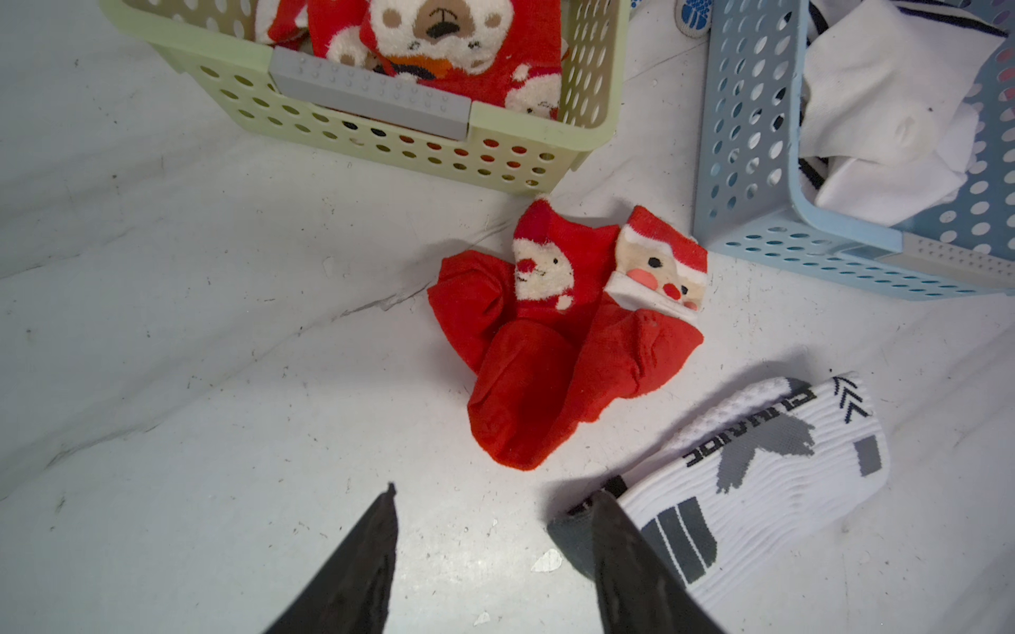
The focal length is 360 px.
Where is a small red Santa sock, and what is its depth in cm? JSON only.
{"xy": [643, 337], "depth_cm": 18.0}
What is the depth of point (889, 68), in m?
0.211
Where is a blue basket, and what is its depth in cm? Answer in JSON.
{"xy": [759, 223], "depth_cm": 19.8}
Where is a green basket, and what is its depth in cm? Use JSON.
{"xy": [516, 155], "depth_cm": 18.7}
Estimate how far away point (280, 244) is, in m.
0.209
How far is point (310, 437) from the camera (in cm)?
19.8
